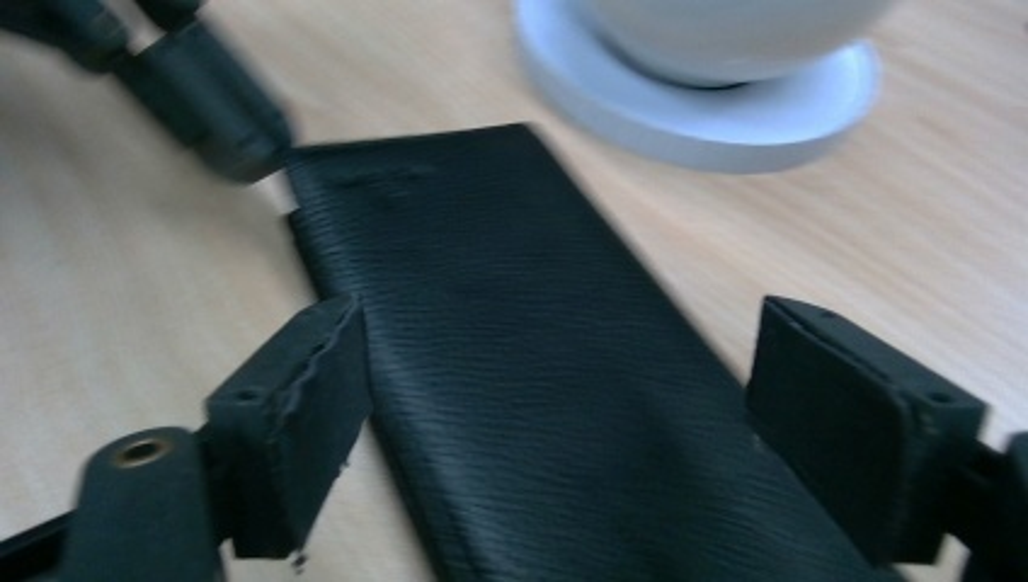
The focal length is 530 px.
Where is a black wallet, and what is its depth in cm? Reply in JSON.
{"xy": [587, 469], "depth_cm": 12.5}
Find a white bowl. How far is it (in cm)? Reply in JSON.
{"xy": [704, 42], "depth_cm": 18.1}
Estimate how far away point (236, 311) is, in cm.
15.6
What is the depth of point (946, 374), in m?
0.169
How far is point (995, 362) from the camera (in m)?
0.173
